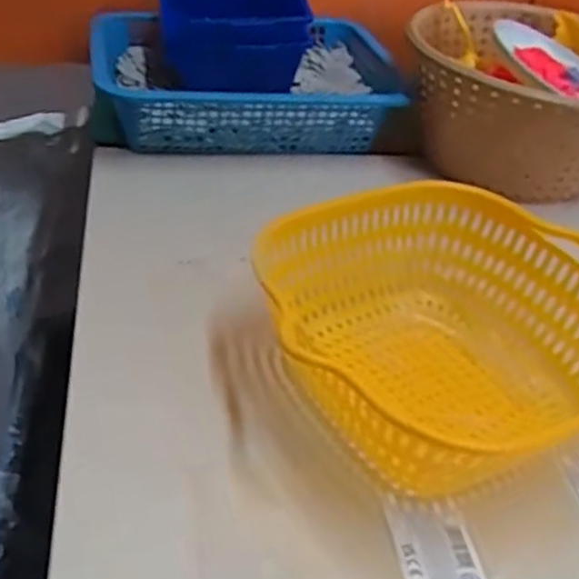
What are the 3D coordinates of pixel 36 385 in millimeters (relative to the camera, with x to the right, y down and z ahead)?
(-290, 111, 813)

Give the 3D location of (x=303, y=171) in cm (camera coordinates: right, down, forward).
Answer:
(1.2, -10.9, 66.0)

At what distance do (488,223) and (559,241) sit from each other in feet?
0.16

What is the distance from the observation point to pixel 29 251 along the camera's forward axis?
0.86 m

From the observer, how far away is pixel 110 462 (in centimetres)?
39.6

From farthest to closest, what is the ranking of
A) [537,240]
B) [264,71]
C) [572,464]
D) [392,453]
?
[264,71] > [537,240] > [572,464] > [392,453]

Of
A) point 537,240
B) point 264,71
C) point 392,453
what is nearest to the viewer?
point 392,453

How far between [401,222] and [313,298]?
3.14 inches

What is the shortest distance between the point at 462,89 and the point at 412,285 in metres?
0.19

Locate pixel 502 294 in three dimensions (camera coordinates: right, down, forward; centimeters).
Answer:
(14.1, 0.3, 49.1)

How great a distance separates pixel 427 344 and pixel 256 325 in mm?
113

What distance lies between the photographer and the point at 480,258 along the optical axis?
49.8cm

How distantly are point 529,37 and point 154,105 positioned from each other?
35.2cm

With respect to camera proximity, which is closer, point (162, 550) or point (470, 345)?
point (162, 550)

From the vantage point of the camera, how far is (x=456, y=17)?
70.2cm

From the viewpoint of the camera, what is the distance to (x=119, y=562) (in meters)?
0.37

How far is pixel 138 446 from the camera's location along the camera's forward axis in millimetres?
407

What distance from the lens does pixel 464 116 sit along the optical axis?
615mm

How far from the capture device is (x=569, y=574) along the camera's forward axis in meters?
0.37

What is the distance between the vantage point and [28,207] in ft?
2.71

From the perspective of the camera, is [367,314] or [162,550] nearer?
[162,550]

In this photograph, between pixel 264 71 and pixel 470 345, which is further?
pixel 264 71

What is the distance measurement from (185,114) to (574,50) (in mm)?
395
